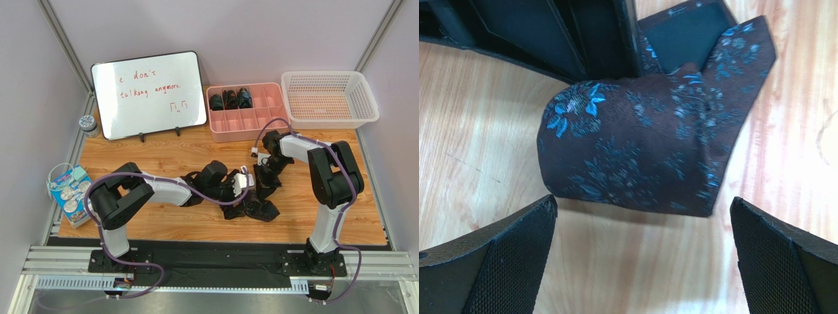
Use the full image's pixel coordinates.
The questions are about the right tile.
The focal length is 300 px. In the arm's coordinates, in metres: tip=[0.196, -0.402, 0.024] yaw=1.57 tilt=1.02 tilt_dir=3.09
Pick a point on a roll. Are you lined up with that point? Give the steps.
Roll: pixel (643, 144)
Where the gripper would land if lowered vertically: (642, 205)
Gap right in the picture ≈ -0.003 m
Gap up in the picture ≈ 0.021 m
Picture right, in the arm's axes = (cos(yaw), sin(yaw)) = (cos(1.57), sin(1.57)) = (0.001, 1.000)
Picture up, in the arm's axes = (-sin(yaw), cos(yaw)) = (-1.000, 0.001)
Move = gap right × picture right + gap up × picture up = -0.003 × (0.001, 1.000) + 0.021 × (-1.000, 0.001) = (-0.021, -0.003) m
Goal = tip + move = (0.196, -0.402) + (-0.021, -0.003) = (0.175, -0.405) m
Distance to move = √((-0.021)² + (-0.003)²) = 0.021 m
Lined up (within 0.02 m)? 0.021 ≥ 0.02, so no
